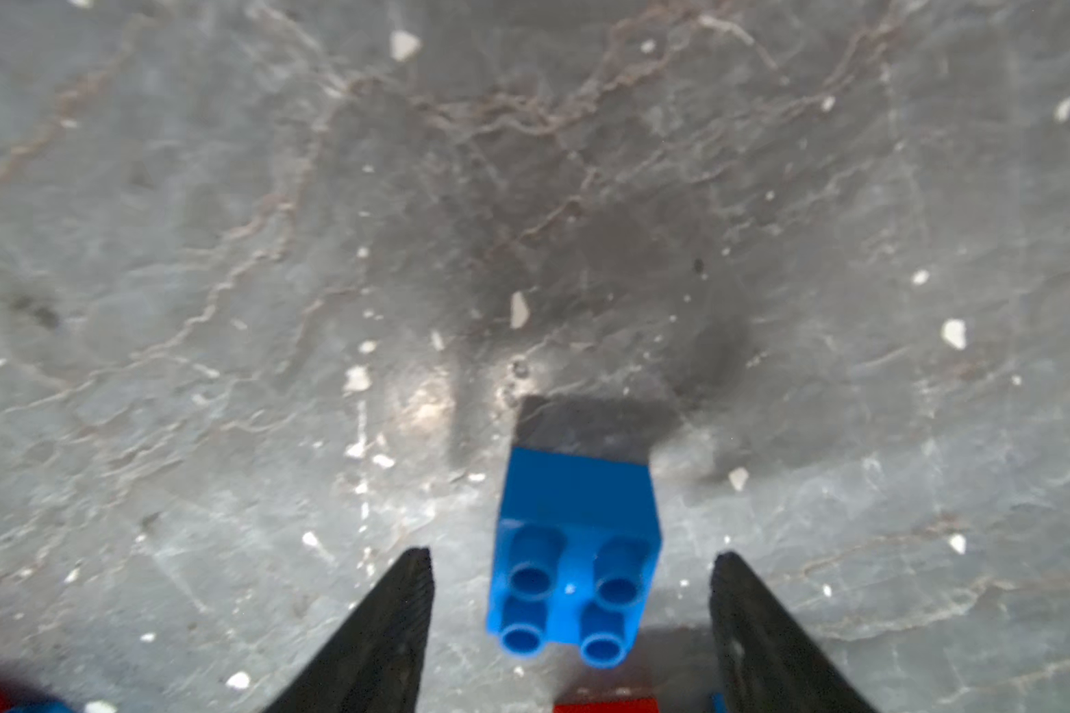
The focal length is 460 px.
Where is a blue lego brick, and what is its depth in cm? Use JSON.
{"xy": [577, 544], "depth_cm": 8.6}
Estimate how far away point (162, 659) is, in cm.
13.4
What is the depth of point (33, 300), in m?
0.089
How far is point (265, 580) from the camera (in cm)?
12.0
